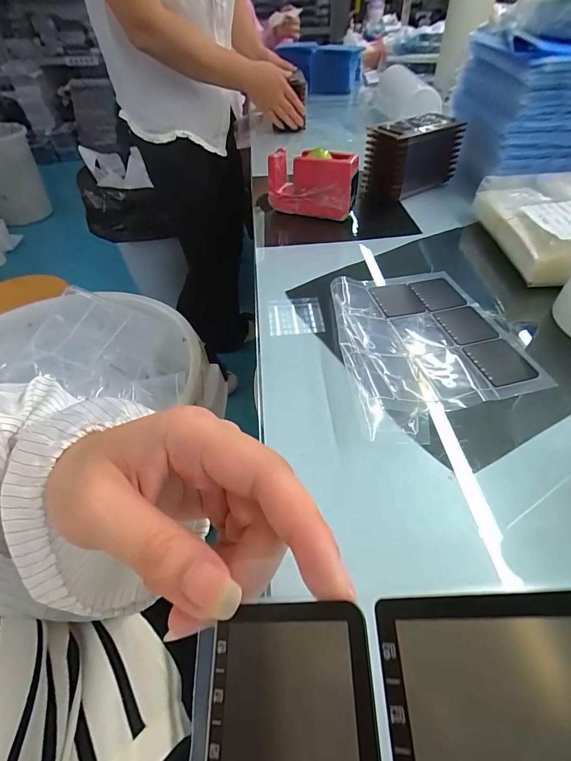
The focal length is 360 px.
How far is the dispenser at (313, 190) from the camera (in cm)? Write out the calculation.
Edge pixels: (268, 184), (358, 184)
Actual span ≈ 14.0 cm
Span in the image = 358 - 268 = 90 px
Depth = focal length × actual span / span in the image = 360 × 14.0 / 90 = 56.0 cm
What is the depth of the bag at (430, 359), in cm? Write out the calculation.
Edge pixels: (346, 369), (543, 369)
Actual span ≈ 21.0 cm
Span in the image = 543 - 346 = 197 px
Depth = focal length × actual span / span in the image = 360 × 21.0 / 197 = 38.4 cm
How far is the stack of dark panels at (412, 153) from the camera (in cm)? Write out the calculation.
Edge pixels: (364, 159), (458, 159)
Actual span ≈ 16.0 cm
Span in the image = 458 - 364 = 94 px
Depth = focal length × actual span / span in the image = 360 × 16.0 / 94 = 61.3 cm
